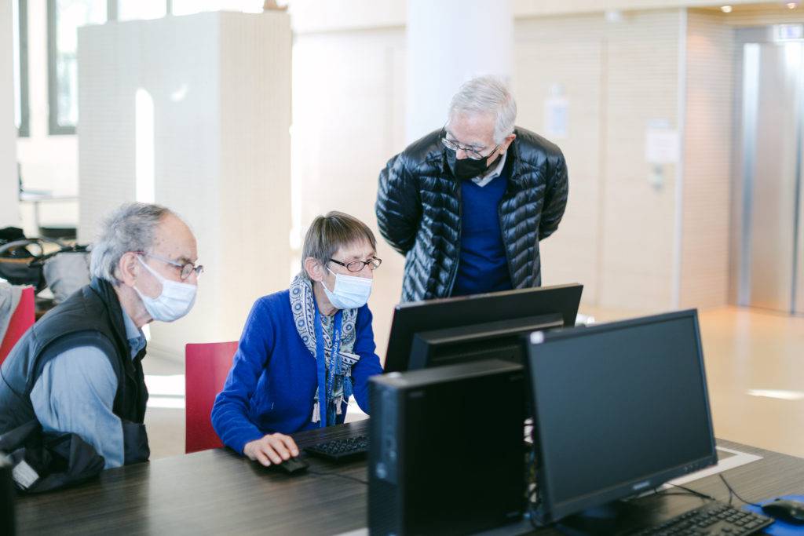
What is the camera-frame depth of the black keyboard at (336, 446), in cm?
242.2
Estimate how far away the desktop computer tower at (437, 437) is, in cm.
182.2
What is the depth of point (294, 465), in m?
2.301
